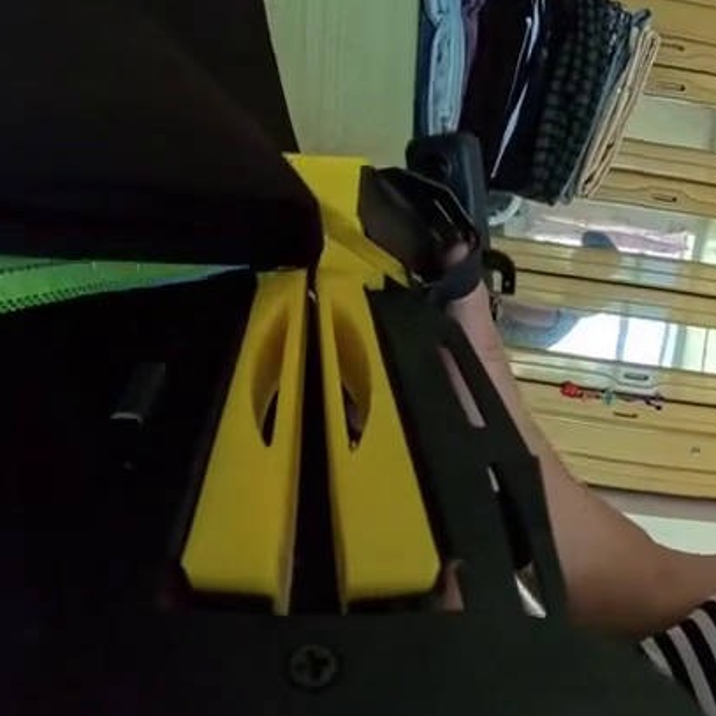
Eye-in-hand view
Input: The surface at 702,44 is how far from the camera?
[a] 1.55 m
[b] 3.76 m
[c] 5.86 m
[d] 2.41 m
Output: [a]
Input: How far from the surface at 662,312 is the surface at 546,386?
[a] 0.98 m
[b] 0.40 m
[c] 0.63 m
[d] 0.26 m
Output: [c]
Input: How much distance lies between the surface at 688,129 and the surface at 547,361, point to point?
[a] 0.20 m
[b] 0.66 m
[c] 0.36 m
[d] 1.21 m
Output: [d]
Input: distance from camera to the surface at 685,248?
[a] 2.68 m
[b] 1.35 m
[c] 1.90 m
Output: [c]
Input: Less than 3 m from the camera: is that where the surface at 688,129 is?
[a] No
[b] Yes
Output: [b]
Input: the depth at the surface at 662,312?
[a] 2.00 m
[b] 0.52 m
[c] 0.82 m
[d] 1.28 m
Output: [a]
